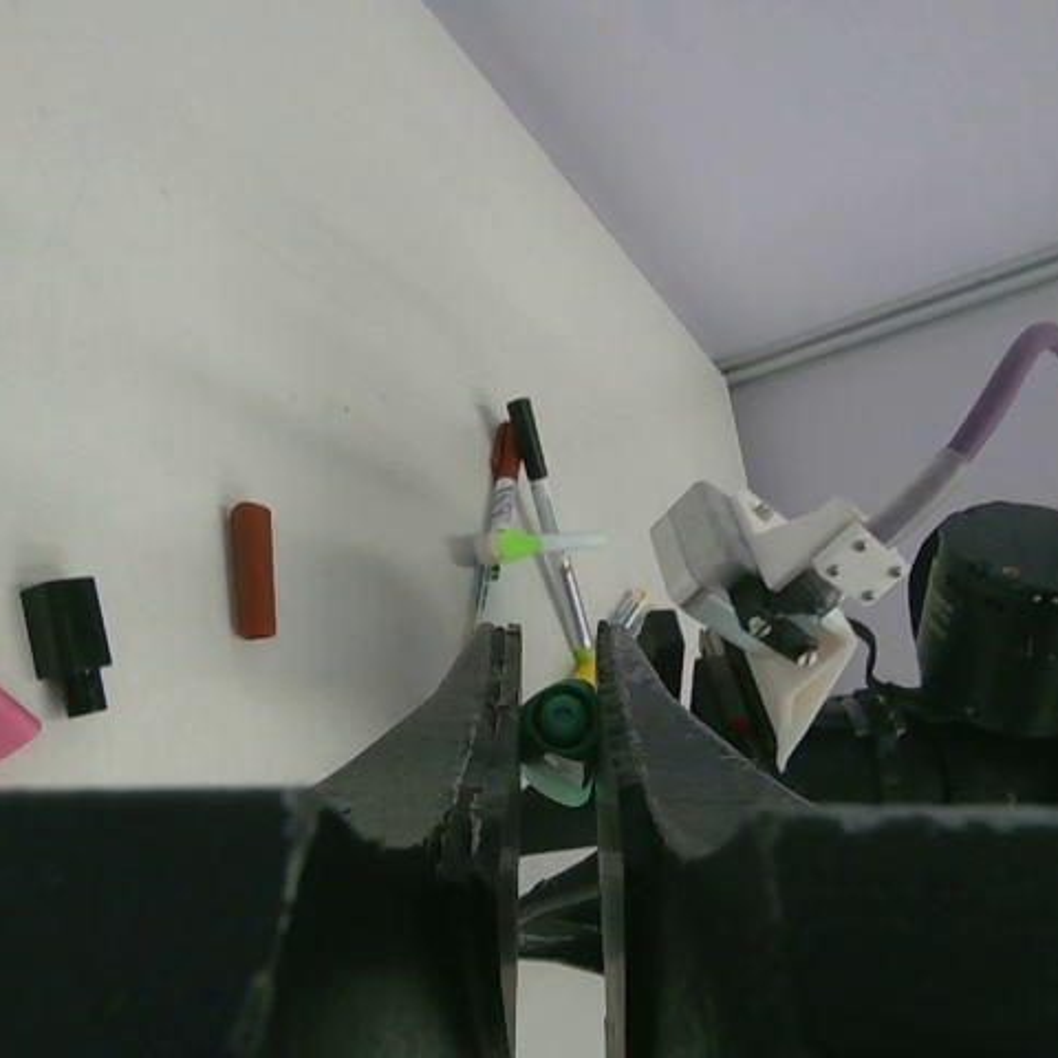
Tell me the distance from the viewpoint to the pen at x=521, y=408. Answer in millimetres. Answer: The depth is 432 mm.
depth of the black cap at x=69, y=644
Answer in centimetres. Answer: Around 20.4 cm.
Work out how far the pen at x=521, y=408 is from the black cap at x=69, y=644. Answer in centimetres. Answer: I get 26.4 cm.
